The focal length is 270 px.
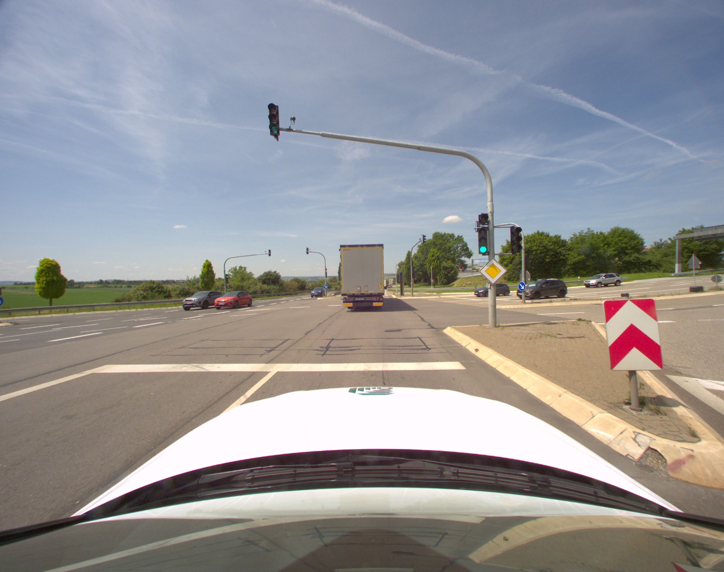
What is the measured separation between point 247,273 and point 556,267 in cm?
7252

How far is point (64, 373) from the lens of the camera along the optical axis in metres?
5.02

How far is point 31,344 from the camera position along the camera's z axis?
853 cm

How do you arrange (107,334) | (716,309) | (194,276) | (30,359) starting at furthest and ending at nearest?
1. (194,276)
2. (716,309)
3. (107,334)
4. (30,359)

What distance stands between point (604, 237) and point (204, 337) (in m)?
61.5

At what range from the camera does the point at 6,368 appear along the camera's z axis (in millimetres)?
5504

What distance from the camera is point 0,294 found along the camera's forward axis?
16.8 m

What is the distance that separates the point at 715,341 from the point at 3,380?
15.5 metres

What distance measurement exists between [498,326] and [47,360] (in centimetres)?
1171

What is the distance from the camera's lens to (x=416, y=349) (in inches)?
255

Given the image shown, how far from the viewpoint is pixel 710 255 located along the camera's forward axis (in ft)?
164

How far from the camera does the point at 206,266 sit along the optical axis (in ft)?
124

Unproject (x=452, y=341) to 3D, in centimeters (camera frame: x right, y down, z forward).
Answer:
(228, 151, 722)

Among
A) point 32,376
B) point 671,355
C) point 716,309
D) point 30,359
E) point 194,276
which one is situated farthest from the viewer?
point 194,276

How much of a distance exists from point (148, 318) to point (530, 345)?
21.1 m

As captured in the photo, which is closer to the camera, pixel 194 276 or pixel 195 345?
pixel 195 345

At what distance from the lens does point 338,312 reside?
627 inches

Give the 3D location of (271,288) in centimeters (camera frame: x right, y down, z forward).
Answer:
(-1953, 72, 5534)

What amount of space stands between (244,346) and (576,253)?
60140mm

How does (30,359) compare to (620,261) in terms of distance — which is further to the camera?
(620,261)

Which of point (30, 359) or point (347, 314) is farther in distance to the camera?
point (347, 314)

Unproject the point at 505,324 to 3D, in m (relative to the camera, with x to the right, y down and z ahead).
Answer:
(4.72, 1.35, 9.26)

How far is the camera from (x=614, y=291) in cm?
2870
